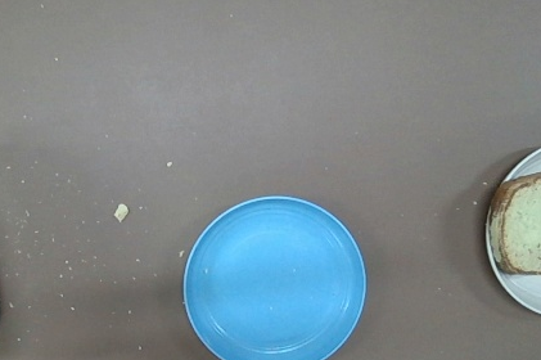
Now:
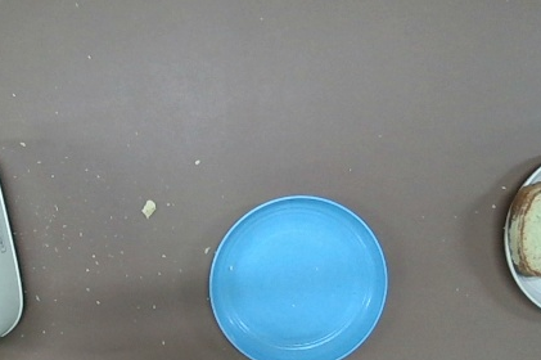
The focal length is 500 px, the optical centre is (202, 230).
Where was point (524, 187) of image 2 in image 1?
[505, 182]
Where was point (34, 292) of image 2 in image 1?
[7, 299]
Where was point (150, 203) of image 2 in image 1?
[123, 207]
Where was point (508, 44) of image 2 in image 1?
[486, 35]
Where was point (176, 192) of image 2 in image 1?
[149, 195]
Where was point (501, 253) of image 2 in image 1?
[483, 251]
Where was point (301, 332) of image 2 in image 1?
[279, 335]
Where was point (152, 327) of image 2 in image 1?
[128, 332]
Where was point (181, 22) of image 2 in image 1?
[149, 21]
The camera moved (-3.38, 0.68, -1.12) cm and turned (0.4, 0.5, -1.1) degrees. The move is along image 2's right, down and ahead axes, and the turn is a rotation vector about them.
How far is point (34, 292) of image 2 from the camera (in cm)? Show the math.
In image 1: (7, 299)
Lens distortion: small
Corrected for the turn = (7, 299) rotated by (-0.4, -0.5, 1.1) degrees = (0, 299)
Shift in x = 0 - 34 = -34 px
Pixels from centre = 0 - 202 = -202 px
Depth = (focal length · move right - pixels from centre · move ahead) / shift = (500 · (-3.38) - (-202) · (-1.12)) / (-34) = (-1690 - 226.24) / (-34) = -1916.24 / (-34) = 56.4 cm
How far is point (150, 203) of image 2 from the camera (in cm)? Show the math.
In image 1: (123, 207)
Lens distortion: small
Corrected for the turn = (123, 207) rotated by (-0.4, -0.5, 1.1) degrees = (119, 209)
Shift in x = 119 - 150 = -31 px
Pixels from centre = 119 - 202 = -83 px
Depth = (focal length · move right - pixels from centre · move ahead) / shift = (500 · (-3.38) - (-83) · (-1.12)) / (-31) = (-1690 - 92.96) / (-31) = -1782.96 / (-31) = 57.5 cm
